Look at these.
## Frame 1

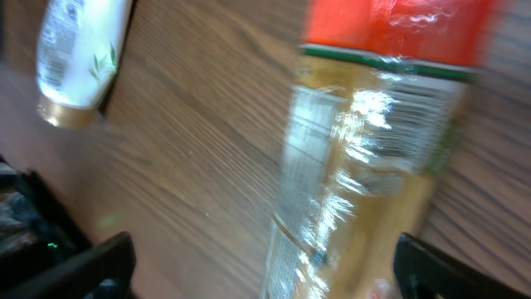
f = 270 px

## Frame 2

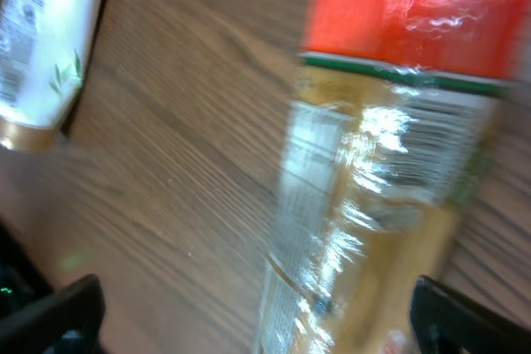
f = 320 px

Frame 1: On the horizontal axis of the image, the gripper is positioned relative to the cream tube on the right.
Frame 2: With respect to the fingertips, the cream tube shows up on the left side of the frame.
